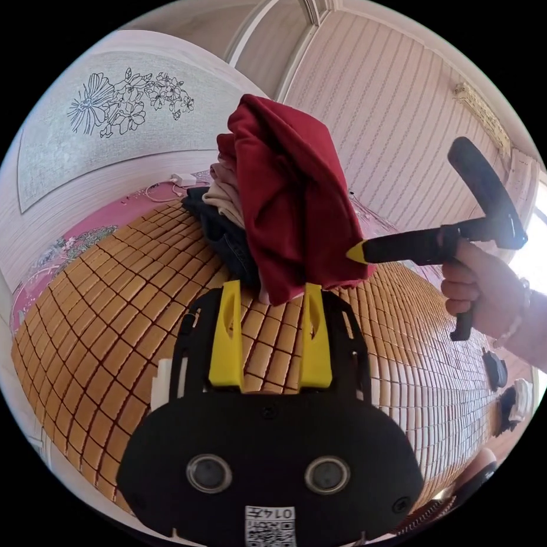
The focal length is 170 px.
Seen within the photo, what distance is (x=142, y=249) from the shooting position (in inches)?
9.15

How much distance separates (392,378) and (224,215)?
1.297ft

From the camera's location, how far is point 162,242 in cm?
26.0

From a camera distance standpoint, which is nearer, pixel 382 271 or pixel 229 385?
pixel 229 385

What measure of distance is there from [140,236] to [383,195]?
6.483ft

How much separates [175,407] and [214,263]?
0.243 metres

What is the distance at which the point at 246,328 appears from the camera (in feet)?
0.670

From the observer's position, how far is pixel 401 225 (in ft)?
4.995

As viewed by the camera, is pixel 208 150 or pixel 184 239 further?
pixel 208 150

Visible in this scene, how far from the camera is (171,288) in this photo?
20.6 cm

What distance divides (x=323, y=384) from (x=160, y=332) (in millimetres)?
187

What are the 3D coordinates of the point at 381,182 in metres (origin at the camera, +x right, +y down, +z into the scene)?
(1.102, -0.947, 1.342)

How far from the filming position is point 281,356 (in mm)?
191

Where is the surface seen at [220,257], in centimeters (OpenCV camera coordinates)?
(-9.3, -2.8, 28.0)

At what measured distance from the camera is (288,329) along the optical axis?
8.74 inches

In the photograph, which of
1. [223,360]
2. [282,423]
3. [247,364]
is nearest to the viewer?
[282,423]

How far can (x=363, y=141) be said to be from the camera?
1.157 m

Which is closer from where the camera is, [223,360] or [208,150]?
[223,360]

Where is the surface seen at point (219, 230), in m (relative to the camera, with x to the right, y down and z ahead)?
(-0.090, -0.072, 0.266)

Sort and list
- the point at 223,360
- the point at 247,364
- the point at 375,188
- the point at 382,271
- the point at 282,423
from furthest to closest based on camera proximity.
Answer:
1. the point at 375,188
2. the point at 382,271
3. the point at 247,364
4. the point at 223,360
5. the point at 282,423

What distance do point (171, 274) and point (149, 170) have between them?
0.399 m

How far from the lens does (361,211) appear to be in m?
1.171

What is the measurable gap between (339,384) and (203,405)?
5.4cm
